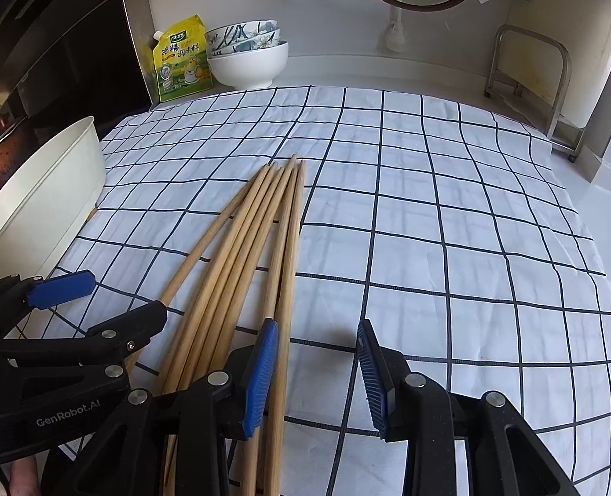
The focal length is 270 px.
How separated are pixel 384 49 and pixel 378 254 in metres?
0.441

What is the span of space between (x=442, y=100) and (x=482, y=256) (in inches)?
8.74

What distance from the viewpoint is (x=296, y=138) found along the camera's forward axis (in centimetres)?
25.6

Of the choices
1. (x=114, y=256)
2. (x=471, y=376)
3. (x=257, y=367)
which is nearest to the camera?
(x=257, y=367)

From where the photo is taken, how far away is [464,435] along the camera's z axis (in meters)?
0.057

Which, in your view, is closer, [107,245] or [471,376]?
[471,376]

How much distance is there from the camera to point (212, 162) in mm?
242

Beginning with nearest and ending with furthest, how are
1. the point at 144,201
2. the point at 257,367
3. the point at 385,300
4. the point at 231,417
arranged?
the point at 231,417 < the point at 257,367 < the point at 385,300 < the point at 144,201

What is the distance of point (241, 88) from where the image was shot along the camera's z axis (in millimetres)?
381

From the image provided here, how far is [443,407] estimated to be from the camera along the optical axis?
58 mm

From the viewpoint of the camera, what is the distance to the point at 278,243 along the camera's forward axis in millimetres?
164

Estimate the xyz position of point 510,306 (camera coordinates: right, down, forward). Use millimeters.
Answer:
(121, 32, 123)

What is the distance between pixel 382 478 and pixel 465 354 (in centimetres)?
7.3

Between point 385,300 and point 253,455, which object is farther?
point 385,300

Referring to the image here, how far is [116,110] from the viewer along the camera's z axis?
436mm

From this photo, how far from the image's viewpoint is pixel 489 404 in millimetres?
56

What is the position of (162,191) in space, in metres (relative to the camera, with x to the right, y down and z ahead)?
(-0.133, -0.054, 0.223)

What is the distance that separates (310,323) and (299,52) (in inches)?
19.57

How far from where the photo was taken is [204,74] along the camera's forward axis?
427 millimetres

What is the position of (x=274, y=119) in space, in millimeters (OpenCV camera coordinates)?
(-38, -151, 292)

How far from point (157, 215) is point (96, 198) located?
10.5cm

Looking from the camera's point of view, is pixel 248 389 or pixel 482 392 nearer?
pixel 248 389

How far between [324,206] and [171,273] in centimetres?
11.2
